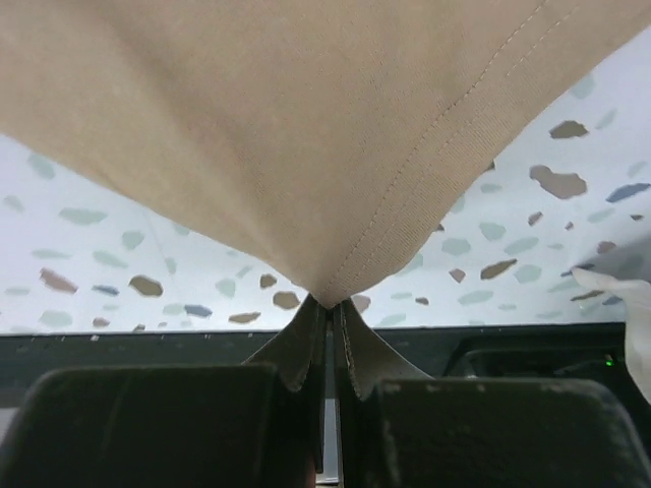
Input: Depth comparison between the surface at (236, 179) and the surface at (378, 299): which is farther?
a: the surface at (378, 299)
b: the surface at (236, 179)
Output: a
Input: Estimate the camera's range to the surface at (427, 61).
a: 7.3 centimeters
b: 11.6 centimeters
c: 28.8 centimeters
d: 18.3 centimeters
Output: b
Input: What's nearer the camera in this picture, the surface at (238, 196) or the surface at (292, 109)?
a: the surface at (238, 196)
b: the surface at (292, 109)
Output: b
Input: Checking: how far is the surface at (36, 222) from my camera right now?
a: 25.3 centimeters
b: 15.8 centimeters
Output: b
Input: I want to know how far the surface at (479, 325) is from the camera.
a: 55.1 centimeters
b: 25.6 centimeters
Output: b
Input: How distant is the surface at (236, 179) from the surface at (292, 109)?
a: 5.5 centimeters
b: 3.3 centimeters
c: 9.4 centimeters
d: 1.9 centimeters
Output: b
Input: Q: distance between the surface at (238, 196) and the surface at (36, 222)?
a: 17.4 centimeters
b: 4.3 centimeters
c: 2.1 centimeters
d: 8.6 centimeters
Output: d
